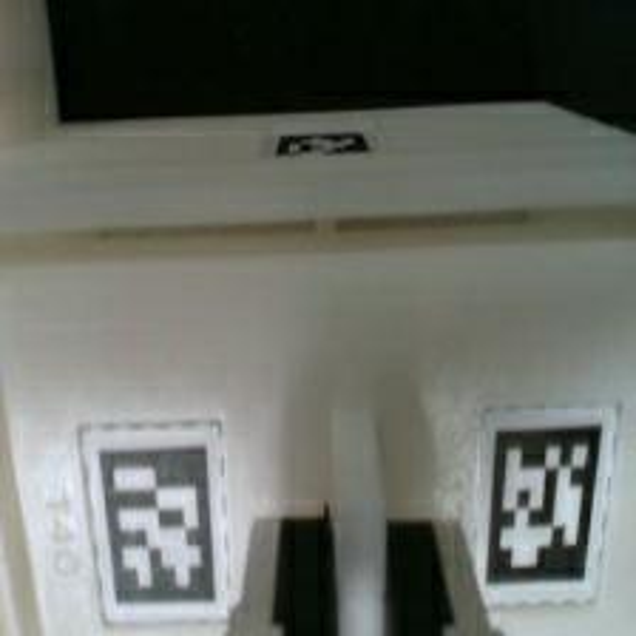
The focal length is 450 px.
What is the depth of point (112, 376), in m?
0.072
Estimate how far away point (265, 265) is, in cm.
6.8
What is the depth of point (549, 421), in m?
0.079
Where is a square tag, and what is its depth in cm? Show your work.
Pixel: (177, 572)
Edge pixels: (95, 527), (226, 520)
Size in the image = sqrt((226 - 95)^2 + (527 - 520)^2) = 131 px
Actual size ≈ 2.3 cm
Depth = focal length * actual size / size in the image = 450 * 2.3 / 131 = 7.9 cm
